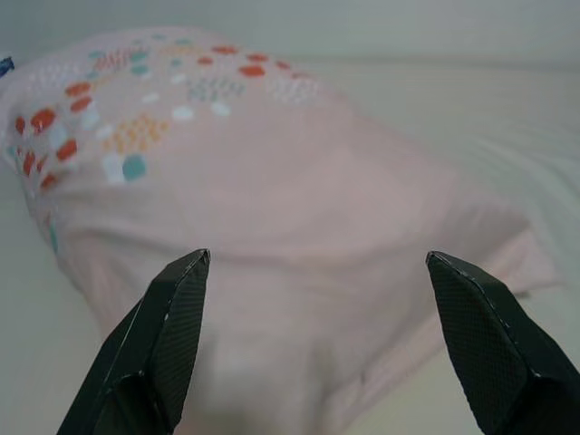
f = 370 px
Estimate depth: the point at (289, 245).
It's 248 millimetres away.
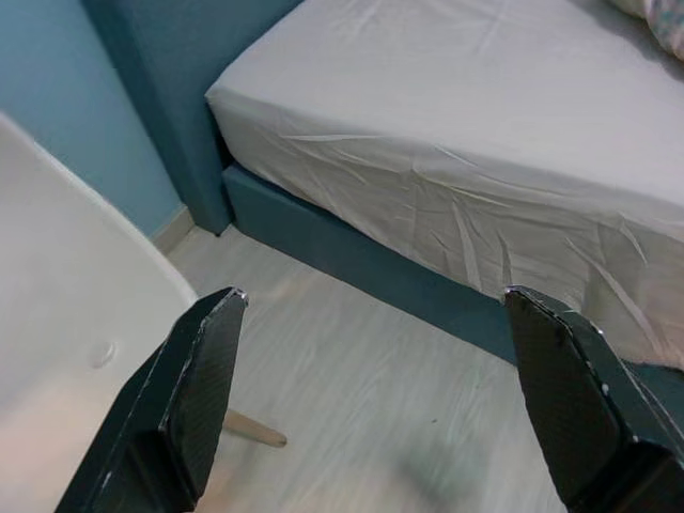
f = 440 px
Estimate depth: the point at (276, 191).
It's 827 millimetres away.
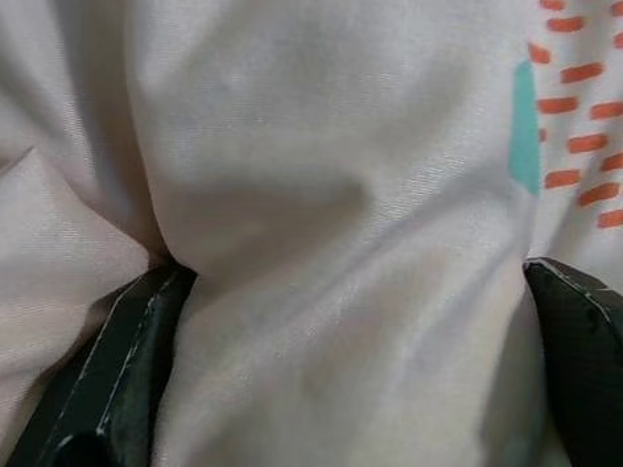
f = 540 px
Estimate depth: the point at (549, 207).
It's 106 millimetres away.
